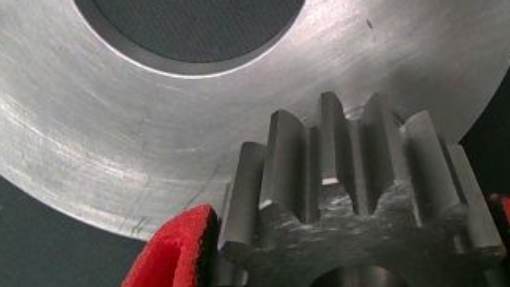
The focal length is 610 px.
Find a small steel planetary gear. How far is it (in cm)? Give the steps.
Position in the image: (361, 246)
Edge pixels: (219, 251), (504, 251)
Span in the image = 504 - 219 = 285 px
True span ≈ 3.7 cm
Depth = focal length × true span / span in the image = 610 × 3.7 / 285 = 7.9 cm
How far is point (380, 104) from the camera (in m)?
0.094
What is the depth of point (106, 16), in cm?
12.3
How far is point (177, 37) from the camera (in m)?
0.123
